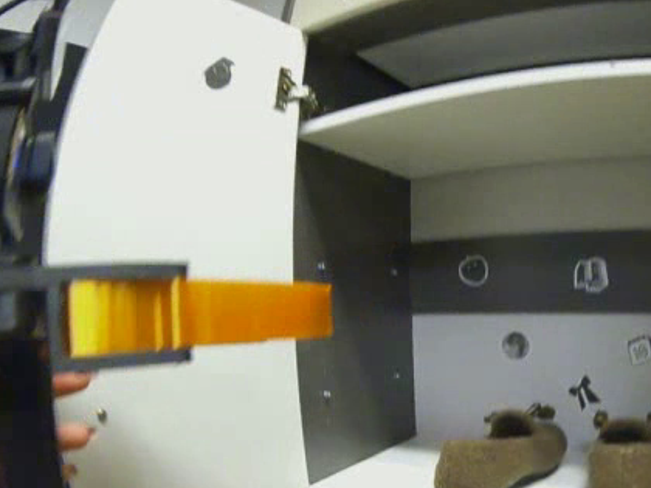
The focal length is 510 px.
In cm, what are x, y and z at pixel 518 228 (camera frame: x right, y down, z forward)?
(25.8, -3.1, 63.9)

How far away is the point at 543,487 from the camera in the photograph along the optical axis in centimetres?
41.4

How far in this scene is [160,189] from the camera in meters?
0.412

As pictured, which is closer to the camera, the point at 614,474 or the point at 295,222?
the point at 614,474

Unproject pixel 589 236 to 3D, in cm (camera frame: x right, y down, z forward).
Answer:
(33.5, -2.5, 57.5)

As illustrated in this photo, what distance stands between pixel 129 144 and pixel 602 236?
549 mm

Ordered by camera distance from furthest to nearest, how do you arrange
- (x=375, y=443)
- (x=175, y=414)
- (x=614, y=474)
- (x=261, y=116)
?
(x=375, y=443)
(x=261, y=116)
(x=175, y=414)
(x=614, y=474)

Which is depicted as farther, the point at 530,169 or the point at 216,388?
the point at 530,169

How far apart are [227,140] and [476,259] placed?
0.392 m

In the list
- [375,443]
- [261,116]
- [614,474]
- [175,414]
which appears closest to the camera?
[614,474]

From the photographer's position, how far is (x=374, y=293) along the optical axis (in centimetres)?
64.6

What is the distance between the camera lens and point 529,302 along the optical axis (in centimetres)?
61.0

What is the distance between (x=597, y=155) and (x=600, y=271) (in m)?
0.178

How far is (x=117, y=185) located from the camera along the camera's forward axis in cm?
37.8

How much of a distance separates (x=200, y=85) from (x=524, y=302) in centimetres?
49.9

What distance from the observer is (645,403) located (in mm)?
486

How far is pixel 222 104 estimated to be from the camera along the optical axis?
47.5cm

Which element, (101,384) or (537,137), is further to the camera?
(537,137)

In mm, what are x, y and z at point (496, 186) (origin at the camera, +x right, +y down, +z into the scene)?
(235, -99, 670)

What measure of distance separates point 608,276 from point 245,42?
0.540 metres

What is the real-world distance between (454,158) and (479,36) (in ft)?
0.656

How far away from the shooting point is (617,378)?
516 millimetres

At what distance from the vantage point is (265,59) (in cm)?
52.7
